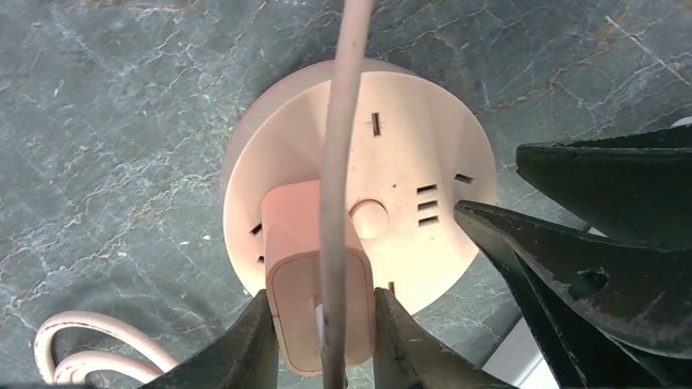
Q: Looking from the camera, where would a wedge on the pink plug at (x=296, y=248) stop it from drifting sideways into the round pink socket at (x=408, y=120), right or left?
A: Right
Q: If you pan a magnifier upward starting at the photo's bottom edge, which of the pink plug at (x=296, y=248) or the round pink socket at (x=408, y=120) does it pass over first?
A: The pink plug
Q: Would nudging the pink plug at (x=296, y=248) leftward in the camera's view give it more room from the round pink socket at (x=408, y=120)?
A: Yes
